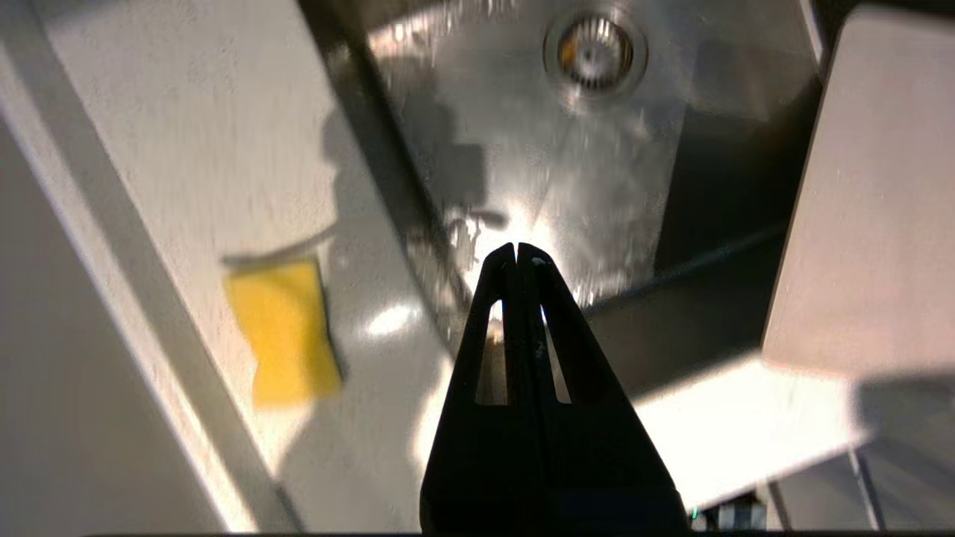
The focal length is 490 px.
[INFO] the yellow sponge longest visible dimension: 101 mm
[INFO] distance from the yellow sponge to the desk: 146 mm
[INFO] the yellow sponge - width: 57 mm
